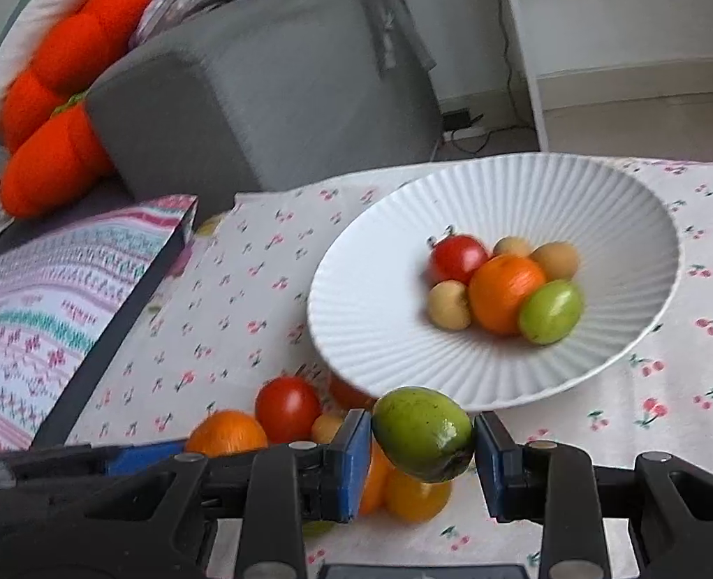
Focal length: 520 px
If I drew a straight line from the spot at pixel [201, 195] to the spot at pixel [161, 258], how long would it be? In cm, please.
8.7

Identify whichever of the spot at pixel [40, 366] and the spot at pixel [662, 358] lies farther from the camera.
spot at pixel [40, 366]

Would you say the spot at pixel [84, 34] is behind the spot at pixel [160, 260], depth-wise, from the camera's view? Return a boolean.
True

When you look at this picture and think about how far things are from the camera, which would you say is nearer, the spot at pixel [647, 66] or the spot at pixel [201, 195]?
spot at pixel [201, 195]

